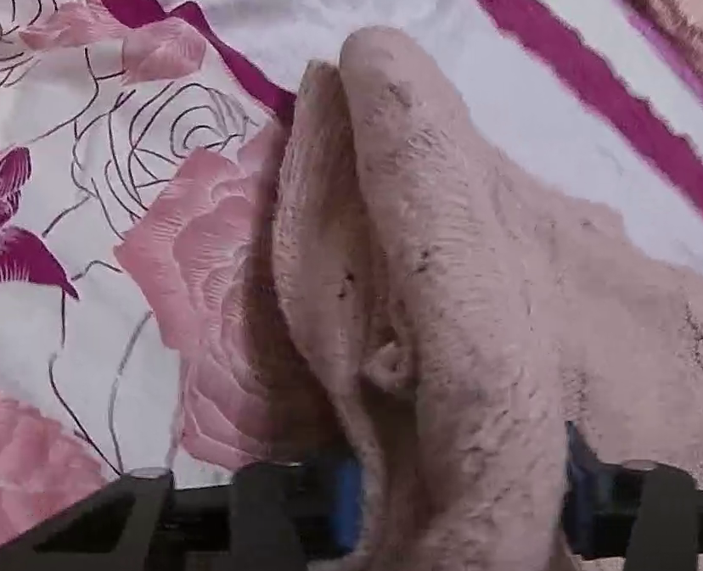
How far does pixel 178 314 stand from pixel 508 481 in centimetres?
8.6

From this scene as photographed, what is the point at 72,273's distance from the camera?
0.454 feet

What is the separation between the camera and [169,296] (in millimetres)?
151

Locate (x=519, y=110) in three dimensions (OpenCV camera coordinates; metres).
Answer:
(0.092, -0.099, 0.337)

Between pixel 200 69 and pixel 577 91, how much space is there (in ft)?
1.113

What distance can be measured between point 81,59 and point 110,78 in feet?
0.037

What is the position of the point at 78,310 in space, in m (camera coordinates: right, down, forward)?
(-0.062, 0.006, 0.135)

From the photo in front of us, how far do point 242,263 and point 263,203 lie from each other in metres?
0.023

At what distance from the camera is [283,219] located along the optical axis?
172 mm

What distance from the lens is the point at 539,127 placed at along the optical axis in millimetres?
345

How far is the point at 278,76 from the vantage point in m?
0.222

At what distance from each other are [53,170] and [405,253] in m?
0.092

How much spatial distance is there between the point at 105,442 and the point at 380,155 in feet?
0.305

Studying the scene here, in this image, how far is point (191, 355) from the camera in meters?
0.147

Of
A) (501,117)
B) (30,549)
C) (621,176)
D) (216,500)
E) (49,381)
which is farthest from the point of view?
(621,176)

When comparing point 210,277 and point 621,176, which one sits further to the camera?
point 621,176

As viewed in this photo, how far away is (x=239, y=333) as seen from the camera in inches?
6.20

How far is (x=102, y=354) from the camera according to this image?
133mm

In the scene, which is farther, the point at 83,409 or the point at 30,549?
the point at 83,409

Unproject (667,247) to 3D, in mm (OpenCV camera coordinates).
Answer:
(205, -26, 377)

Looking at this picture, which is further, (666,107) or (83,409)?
(666,107)

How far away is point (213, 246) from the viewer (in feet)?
0.544

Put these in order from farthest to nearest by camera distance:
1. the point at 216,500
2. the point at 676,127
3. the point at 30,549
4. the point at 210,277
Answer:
the point at 676,127 → the point at 210,277 → the point at 216,500 → the point at 30,549
